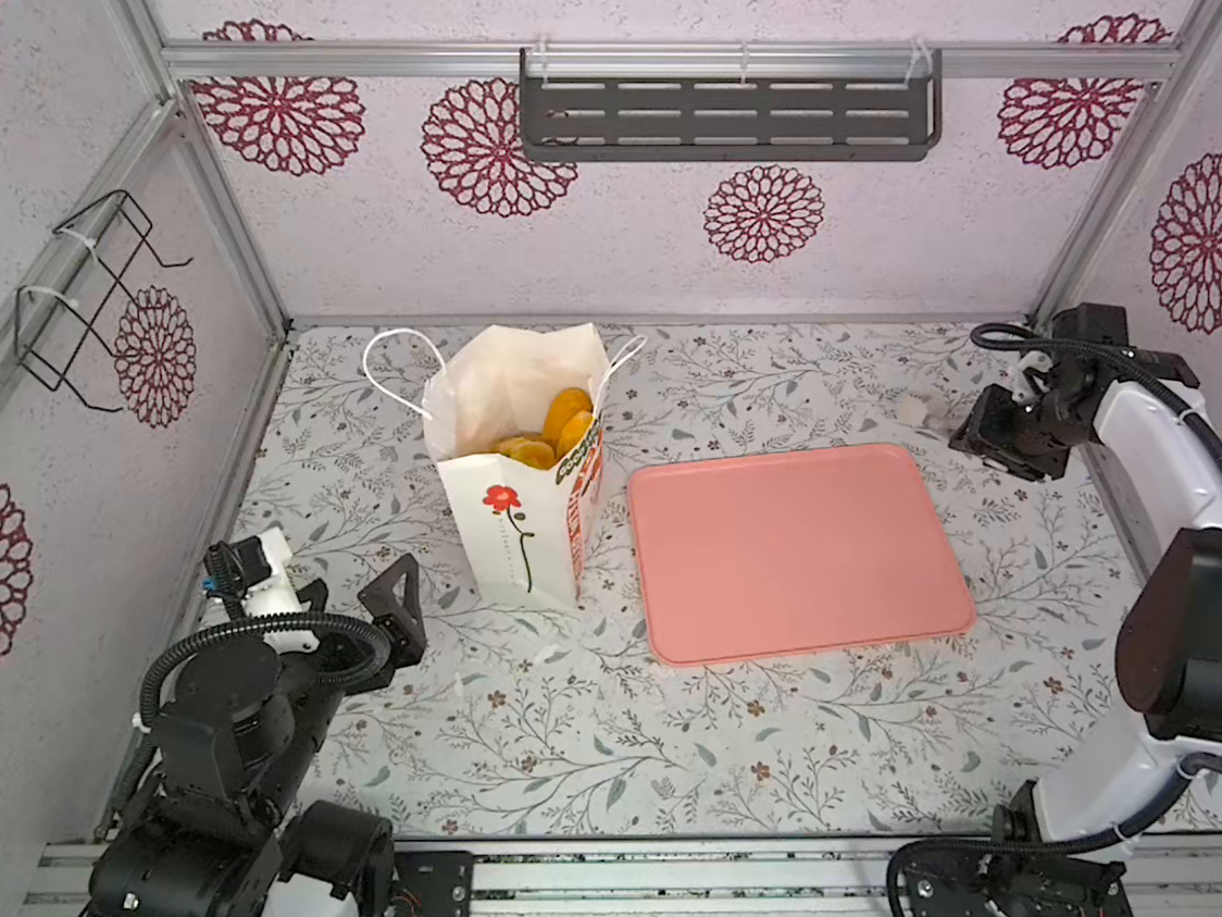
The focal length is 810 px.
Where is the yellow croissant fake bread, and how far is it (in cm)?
(568, 403), 95.3 cm
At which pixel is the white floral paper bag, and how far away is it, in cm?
(524, 530), 83.6 cm
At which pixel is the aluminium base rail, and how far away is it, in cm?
(825, 895), 77.2 cm
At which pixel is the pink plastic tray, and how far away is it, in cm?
(770, 537), 99.6 cm
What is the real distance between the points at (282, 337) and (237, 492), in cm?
29.6
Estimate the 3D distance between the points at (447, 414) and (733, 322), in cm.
55.3
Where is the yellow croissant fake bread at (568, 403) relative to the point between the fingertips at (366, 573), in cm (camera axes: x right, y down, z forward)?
14.8, -14.1, 27.7
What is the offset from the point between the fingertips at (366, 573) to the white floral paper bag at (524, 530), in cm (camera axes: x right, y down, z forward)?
11.1, -1.0, 16.1
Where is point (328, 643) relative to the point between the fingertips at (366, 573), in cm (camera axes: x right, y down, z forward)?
0.6, 2.7, -10.2
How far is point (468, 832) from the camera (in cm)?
79.8
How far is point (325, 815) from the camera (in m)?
0.681
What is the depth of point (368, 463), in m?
1.075
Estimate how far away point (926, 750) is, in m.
0.845
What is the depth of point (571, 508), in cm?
81.2
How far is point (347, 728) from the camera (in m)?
0.859
